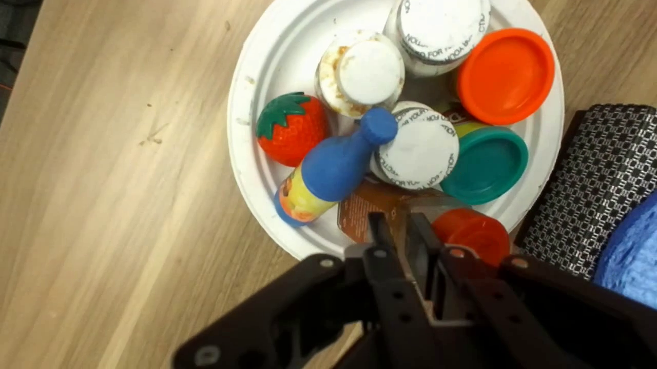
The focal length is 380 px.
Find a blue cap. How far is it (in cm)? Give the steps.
Position in the image: (377, 122)
Endpoints: (370, 109), (387, 142)
Size in pixels = sqrt((387 - 370)^2 + (142 - 109)^2) = 37 px
Real size: about 1.6 cm
Depth = focal length * real size / size in pixels = 380 * 1.6 / 37 = 16.4 cm
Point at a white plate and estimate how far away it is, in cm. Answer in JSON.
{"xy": [297, 27], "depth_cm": 23.4}
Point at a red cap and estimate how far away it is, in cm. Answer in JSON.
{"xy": [505, 78], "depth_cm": 20.7}
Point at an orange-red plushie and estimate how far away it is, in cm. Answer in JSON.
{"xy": [293, 123], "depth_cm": 21.3}
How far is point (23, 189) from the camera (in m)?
0.26
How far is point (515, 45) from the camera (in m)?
0.20
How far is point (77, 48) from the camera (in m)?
0.24
